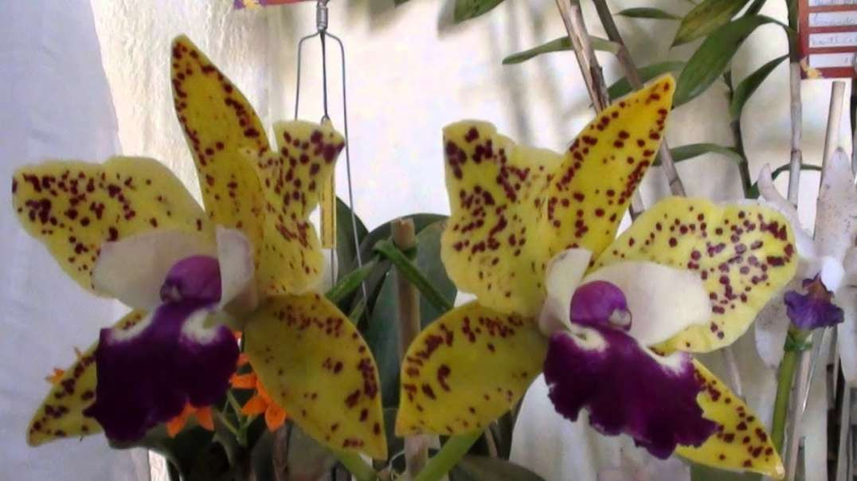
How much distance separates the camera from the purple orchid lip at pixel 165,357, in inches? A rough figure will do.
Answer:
That's 13 in.
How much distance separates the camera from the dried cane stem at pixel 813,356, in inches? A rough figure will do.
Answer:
That's 22 in.
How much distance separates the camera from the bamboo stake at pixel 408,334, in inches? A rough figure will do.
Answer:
That's 16 in.
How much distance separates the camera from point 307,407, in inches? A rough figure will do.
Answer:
That's 14 in.
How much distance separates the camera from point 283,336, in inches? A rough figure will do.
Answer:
That's 15 in.
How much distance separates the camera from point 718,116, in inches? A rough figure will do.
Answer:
That's 28 in.
